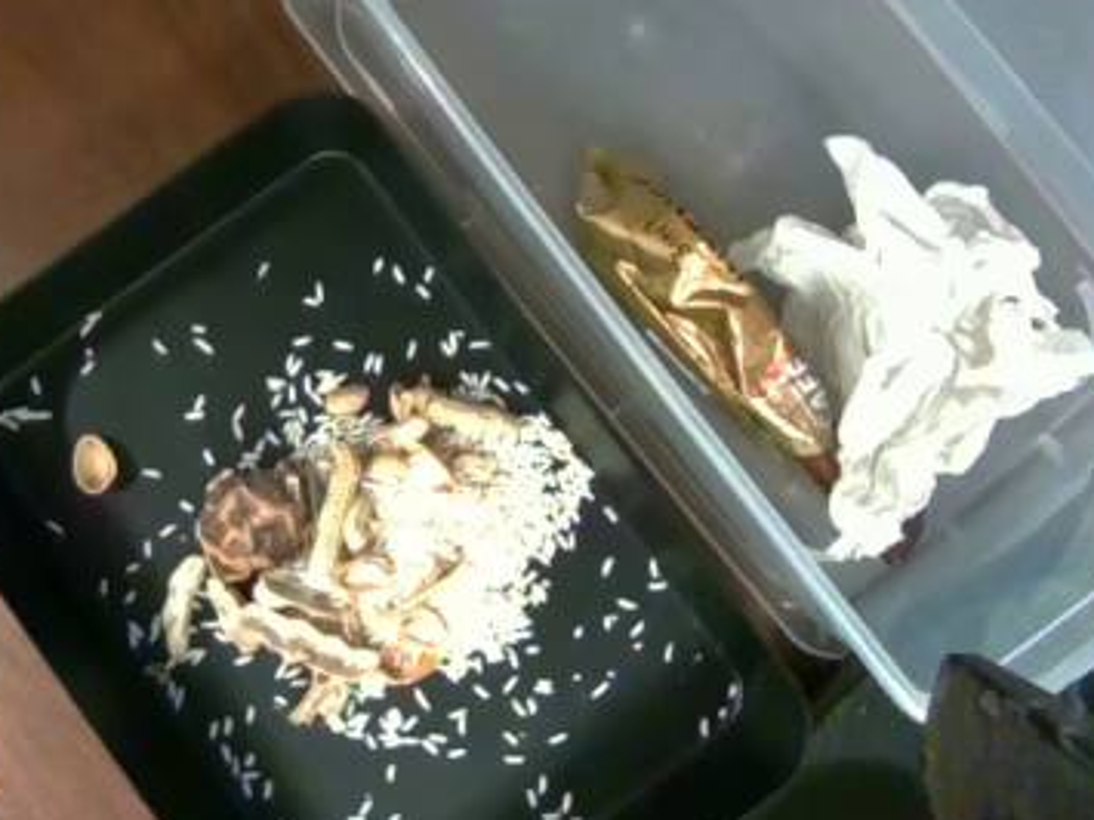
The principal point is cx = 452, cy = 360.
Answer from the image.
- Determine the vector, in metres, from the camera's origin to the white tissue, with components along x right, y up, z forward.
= [0.146, 0.015, 0.312]
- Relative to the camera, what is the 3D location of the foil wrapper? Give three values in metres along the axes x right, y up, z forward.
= [0.073, 0.028, 0.333]
